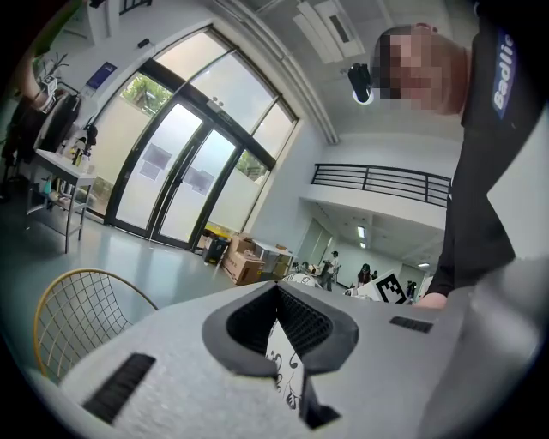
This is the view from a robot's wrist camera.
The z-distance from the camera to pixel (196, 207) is 2.19 m.
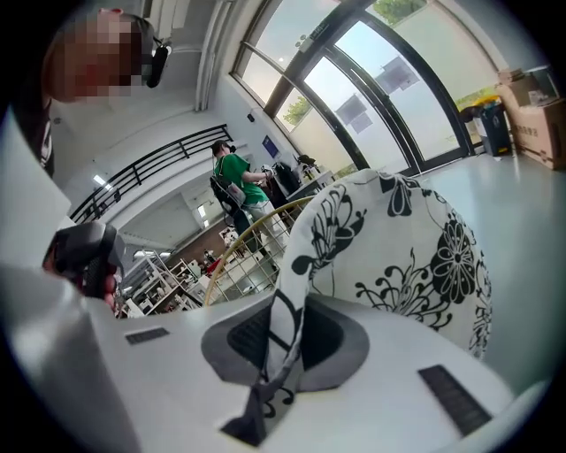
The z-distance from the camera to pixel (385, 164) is 1.68 m.
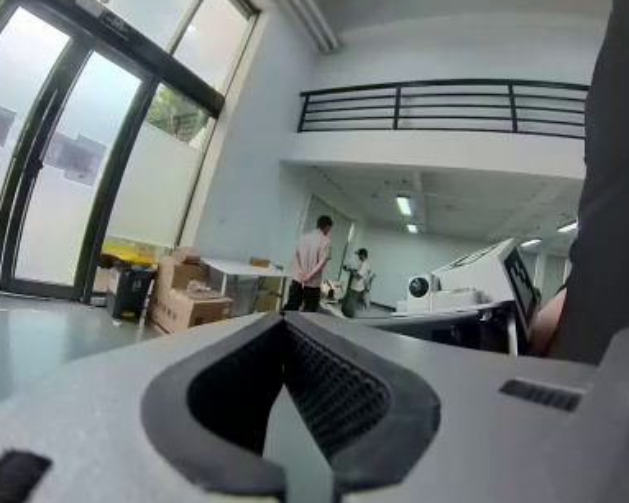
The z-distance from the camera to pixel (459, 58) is 2.59 m.
